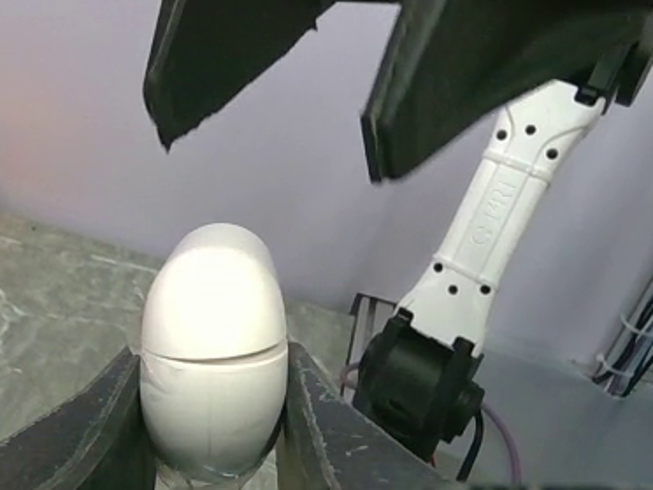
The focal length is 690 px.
From the camera, how far is the spot at (167, 158), in inches?
Answer:
31.5 in
Give me the range from the camera to the spot at (236, 278). Answer in inches.
Answer:
4.6 in
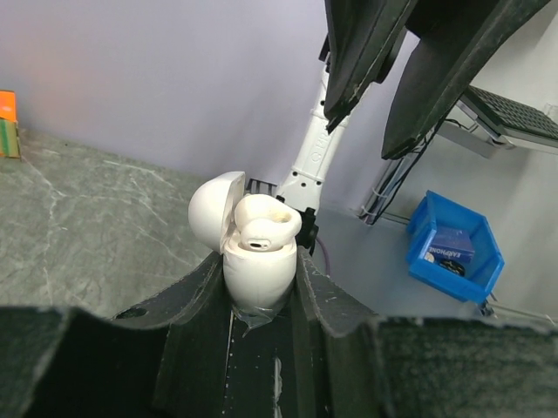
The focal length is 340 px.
From the camera, how far is the spot at (239, 49), in inches?
Answer:
25.9 in
Give me the range from the camera to the spot at (24, 41). Answer in inches.
Answer:
25.6 in
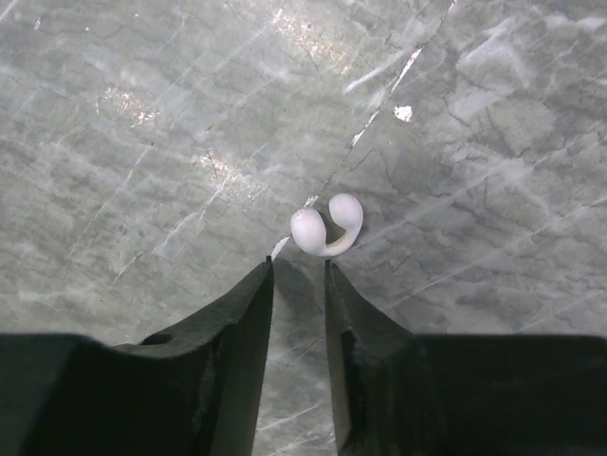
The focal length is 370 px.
From the camera, how far is the spot at (394, 148), in inches?
Answer:
5.5 in
Give me the range from the camera to the spot at (505, 124). Answer in inches.
Answer:
5.2 in
